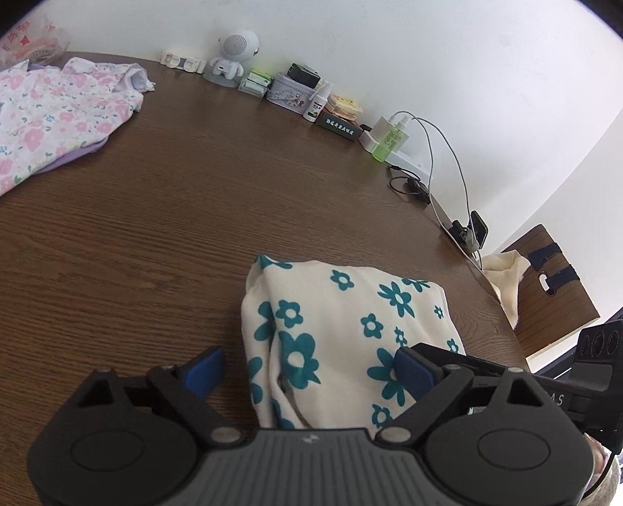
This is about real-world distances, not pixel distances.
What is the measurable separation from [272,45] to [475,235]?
0.60 m

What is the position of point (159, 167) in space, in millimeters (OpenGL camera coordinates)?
(-142, 106, -229)

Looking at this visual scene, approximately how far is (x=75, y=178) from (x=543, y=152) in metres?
1.26

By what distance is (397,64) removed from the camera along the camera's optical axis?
529 millimetres

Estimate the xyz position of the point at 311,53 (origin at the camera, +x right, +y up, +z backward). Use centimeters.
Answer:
(0.0, 50.5, -49.7)

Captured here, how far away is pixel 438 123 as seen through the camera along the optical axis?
2.181ft

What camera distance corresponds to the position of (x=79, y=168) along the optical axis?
0.18 meters

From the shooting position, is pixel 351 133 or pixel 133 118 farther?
pixel 351 133

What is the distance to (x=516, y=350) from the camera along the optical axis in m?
0.40

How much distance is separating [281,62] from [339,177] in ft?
1.18

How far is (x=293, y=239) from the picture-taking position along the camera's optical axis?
262 mm

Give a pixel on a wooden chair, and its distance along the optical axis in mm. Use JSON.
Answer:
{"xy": [549, 296], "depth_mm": 680}

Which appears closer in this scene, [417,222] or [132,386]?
[132,386]

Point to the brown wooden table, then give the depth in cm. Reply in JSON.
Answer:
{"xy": [156, 218], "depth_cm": 19.4}

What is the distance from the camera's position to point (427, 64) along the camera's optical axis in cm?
52.6

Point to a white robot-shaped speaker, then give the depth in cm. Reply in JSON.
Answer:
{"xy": [234, 51], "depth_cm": 41.3}

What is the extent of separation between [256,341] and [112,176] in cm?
19.3

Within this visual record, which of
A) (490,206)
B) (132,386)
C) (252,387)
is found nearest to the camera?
(132,386)

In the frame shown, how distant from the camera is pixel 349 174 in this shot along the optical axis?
0.44m

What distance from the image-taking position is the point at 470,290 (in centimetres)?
41.8

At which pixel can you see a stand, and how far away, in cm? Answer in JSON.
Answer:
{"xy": [477, 230], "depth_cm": 53.6}
